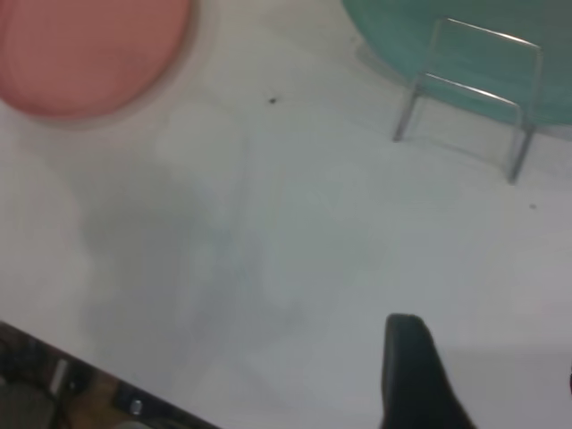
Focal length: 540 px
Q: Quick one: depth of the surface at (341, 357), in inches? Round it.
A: About 15 inches
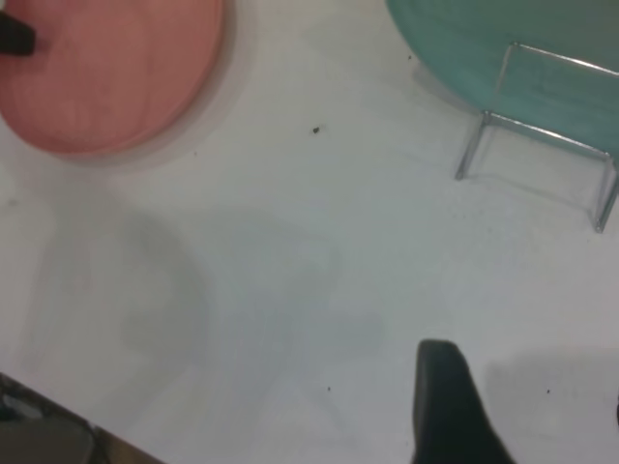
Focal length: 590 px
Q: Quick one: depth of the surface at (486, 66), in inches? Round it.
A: About 14 inches
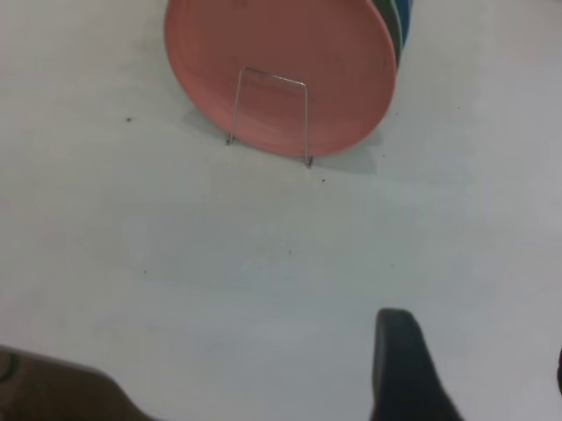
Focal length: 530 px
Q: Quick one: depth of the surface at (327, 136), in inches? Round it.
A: About 21 inches
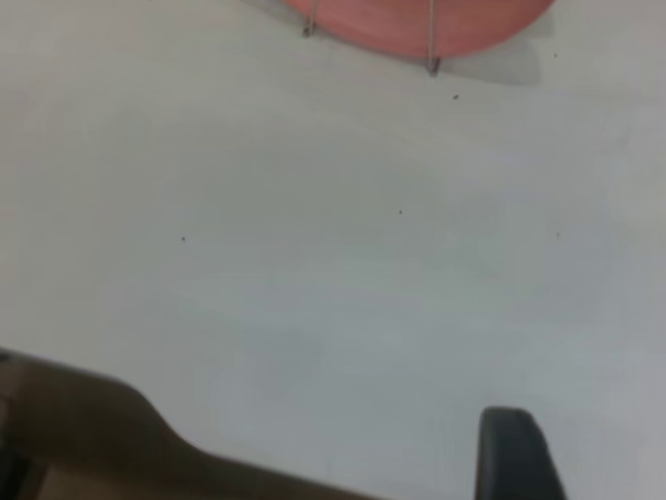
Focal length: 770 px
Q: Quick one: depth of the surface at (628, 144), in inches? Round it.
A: About 19 inches
